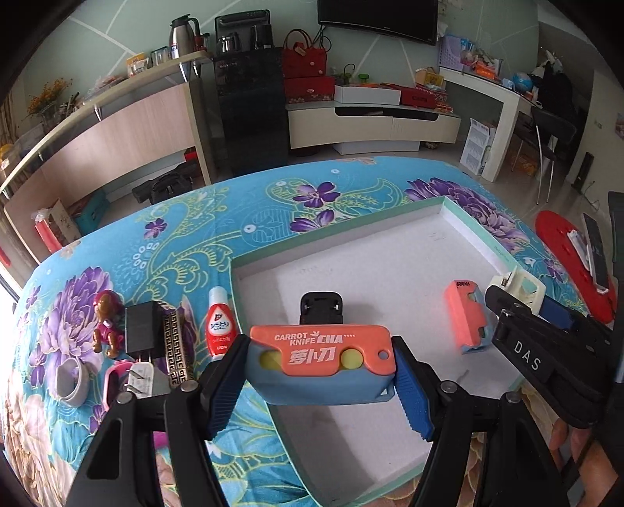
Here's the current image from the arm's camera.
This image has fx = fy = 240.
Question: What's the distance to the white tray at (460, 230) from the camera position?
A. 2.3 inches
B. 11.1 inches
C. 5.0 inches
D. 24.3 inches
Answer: B. 11.1 inches

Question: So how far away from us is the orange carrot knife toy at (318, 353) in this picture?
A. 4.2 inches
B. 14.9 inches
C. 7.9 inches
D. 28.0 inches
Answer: A. 4.2 inches

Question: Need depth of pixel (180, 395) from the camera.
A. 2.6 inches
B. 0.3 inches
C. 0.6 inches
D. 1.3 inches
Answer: A. 2.6 inches

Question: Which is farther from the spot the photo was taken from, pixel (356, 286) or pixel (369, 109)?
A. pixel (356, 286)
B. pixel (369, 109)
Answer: B. pixel (369, 109)

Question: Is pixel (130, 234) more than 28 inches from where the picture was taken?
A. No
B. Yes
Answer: A. No

